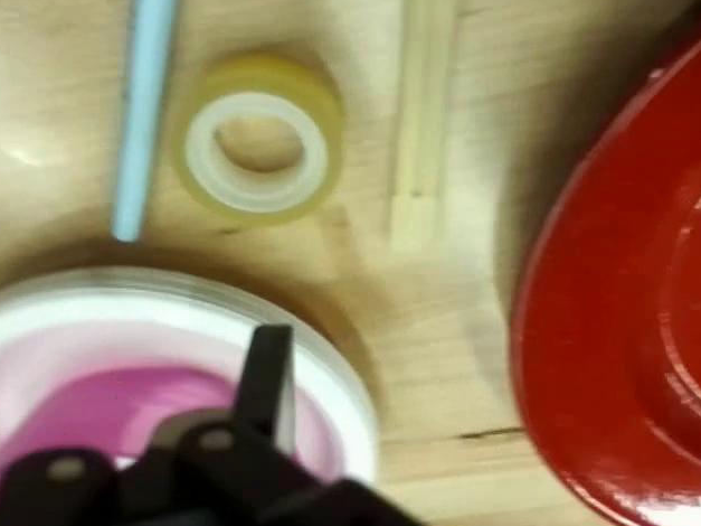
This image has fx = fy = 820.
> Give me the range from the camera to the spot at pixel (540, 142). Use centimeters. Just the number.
22.2
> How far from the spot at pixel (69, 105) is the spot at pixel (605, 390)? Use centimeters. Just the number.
18.1
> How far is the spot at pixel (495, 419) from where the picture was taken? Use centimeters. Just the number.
29.5
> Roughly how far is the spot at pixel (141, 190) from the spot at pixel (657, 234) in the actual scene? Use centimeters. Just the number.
14.4
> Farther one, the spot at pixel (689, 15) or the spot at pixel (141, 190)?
spot at pixel (141, 190)
